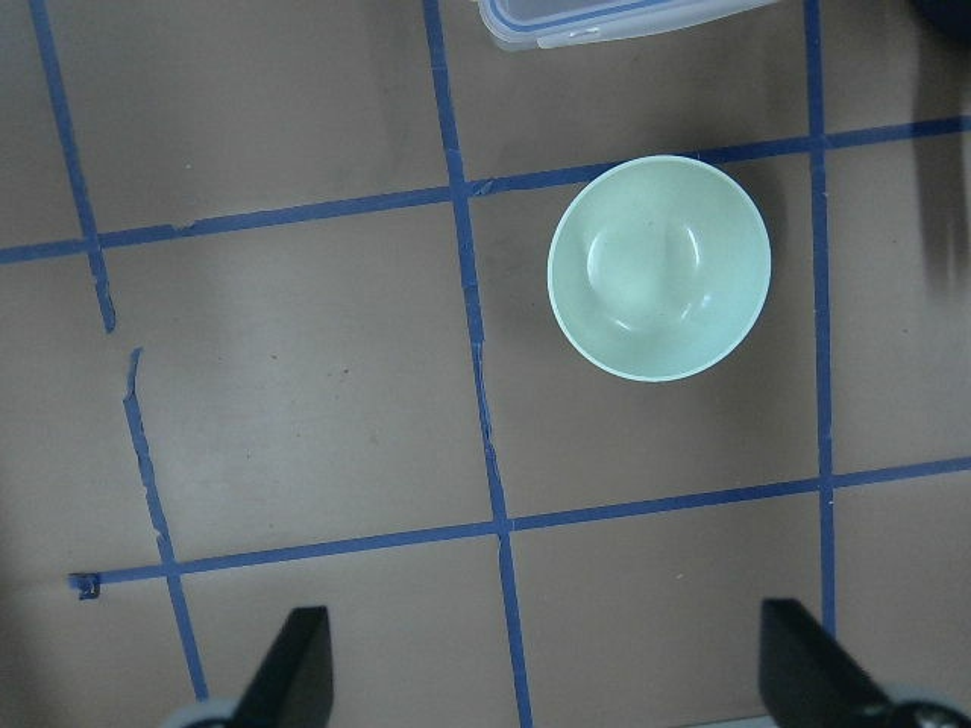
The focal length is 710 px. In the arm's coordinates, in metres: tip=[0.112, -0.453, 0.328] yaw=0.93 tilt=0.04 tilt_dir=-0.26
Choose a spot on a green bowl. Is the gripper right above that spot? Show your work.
Green bowl: at (659, 269)
Going straight down, the gripper lands at: (499, 374)
Gap right in the image ≈ 0.110 m
Gap up in the image ≈ 0.071 m
Image right, in the arm's axes = (cos(yaw), sin(yaw)) = (cos(0.93), sin(0.93)) = (0.598, 0.802)
Image up, in the arm's axes = (-sin(yaw), cos(yaw)) = (-0.802, 0.598)
Move = gap right × image right + gap up × image up = 0.110 × (0.598, 0.802) + 0.071 × (-0.802, 0.598) = (0.009, 0.131) m
New position = tip + move = (0.112, -0.453) + (0.009, 0.131) = (0.121, -0.322) m
Distance to move = √(0.009² + 0.131²) = 0.131 m
Lined up (within 0.02 m)? 0.131 ≥ 0.02, so no
